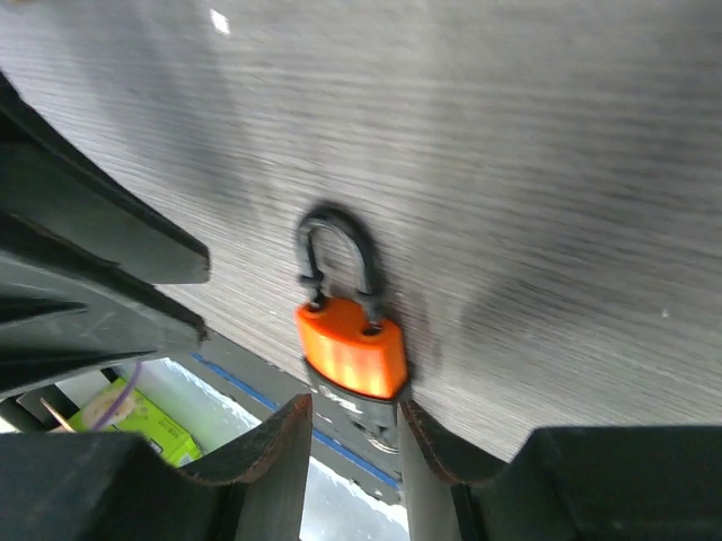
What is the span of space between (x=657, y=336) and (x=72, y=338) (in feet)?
0.581

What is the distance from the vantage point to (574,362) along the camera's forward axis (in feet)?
0.505

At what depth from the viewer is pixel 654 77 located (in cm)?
7.7

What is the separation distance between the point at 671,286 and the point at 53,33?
0.295 m

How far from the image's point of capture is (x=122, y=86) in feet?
0.729

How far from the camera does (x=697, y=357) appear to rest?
0.118 meters

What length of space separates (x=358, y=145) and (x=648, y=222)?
0.084 metres

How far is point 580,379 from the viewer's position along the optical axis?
0.159 metres

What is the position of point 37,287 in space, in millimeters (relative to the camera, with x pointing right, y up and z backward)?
(-94, -5, -126)

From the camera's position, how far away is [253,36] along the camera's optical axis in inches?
5.30

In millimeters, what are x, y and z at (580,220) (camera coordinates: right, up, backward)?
(54, 12, -109)

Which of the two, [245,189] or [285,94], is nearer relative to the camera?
[285,94]

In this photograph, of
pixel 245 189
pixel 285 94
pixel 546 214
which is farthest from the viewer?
pixel 245 189

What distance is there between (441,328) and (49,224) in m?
0.149

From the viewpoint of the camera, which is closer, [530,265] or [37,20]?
[530,265]

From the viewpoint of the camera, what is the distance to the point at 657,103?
8.0 centimetres

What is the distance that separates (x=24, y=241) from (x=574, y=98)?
14.5cm

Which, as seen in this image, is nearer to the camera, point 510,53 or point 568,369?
point 510,53

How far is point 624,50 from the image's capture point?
0.077 m

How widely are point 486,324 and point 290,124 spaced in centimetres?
10.5

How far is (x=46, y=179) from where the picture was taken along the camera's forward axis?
0.110 m

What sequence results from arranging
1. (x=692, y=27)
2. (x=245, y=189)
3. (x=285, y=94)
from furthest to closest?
1. (x=245, y=189)
2. (x=285, y=94)
3. (x=692, y=27)

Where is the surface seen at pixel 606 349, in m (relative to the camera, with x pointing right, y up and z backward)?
(0.077, -0.025, -0.139)
